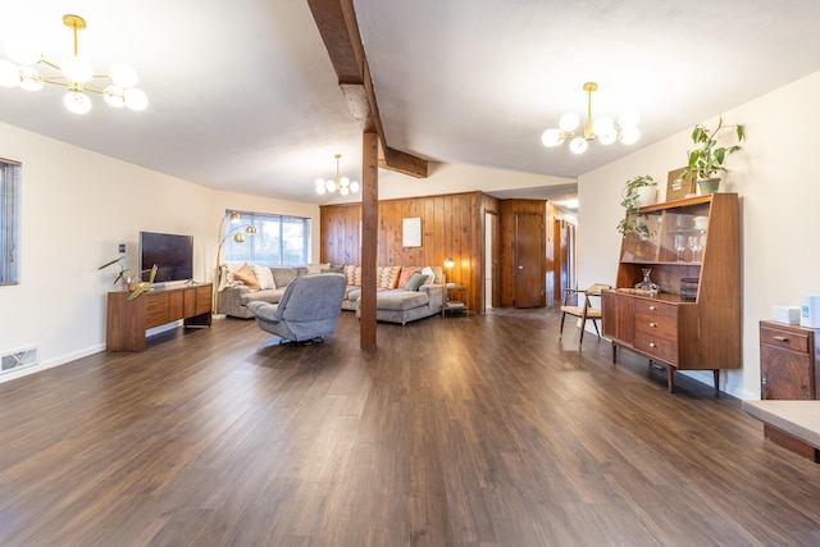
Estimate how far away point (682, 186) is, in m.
3.525
